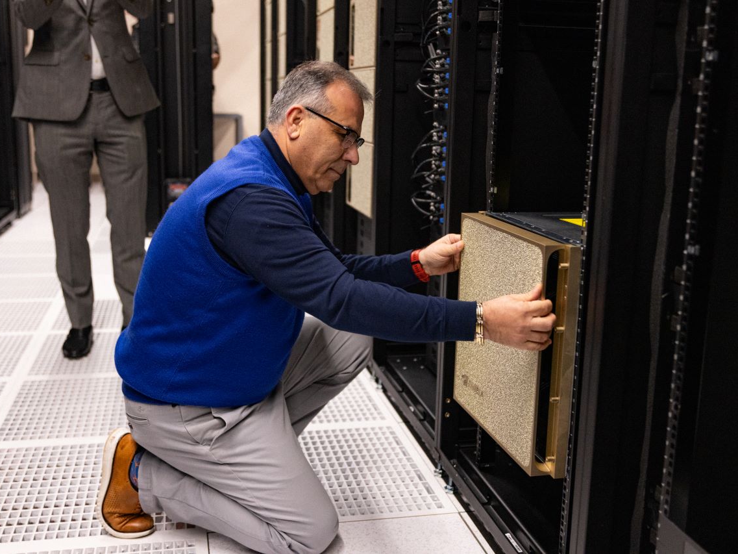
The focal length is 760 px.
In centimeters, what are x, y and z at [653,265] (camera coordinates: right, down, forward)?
(47, -2, 127)

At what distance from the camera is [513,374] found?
1610 mm

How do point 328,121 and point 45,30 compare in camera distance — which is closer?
point 328,121

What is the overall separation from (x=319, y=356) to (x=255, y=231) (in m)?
0.63

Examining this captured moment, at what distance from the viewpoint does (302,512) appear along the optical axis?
5.87 feet

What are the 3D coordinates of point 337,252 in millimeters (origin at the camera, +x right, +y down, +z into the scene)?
(-88, -69, 2128)

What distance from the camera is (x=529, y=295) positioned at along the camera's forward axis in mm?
1472

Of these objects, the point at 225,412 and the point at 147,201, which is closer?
the point at 225,412

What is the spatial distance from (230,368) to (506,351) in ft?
2.11

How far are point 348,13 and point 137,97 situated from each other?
3.11 feet

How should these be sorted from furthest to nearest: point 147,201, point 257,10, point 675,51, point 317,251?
1. point 257,10
2. point 147,201
3. point 317,251
4. point 675,51

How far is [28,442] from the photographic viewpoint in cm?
239

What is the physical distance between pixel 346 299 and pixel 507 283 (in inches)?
13.4

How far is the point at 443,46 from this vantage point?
2.25m

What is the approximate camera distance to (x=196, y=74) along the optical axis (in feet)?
18.0

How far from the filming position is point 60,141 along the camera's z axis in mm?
3037

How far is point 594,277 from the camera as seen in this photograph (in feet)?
4.31

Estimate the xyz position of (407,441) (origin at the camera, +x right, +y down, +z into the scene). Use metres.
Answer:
(0.12, 0.53, 2.47)

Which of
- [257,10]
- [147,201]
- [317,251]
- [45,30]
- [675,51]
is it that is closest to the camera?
[675,51]

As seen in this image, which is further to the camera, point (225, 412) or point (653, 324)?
point (225, 412)

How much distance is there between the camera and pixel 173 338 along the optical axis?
5.91 ft

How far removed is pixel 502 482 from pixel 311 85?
1.15 meters

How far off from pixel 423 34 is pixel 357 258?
3.51 feet
